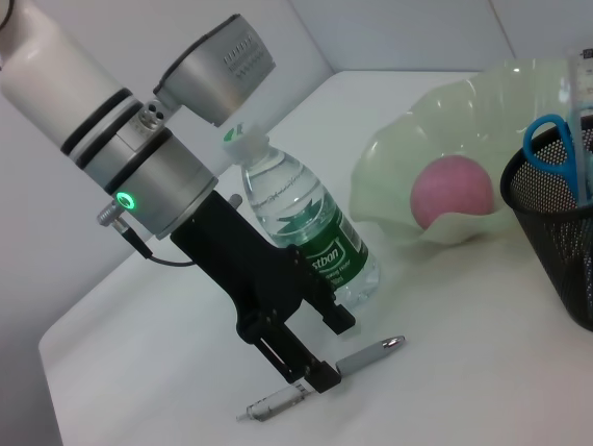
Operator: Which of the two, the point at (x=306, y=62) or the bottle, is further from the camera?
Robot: The point at (x=306, y=62)
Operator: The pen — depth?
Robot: 470 millimetres
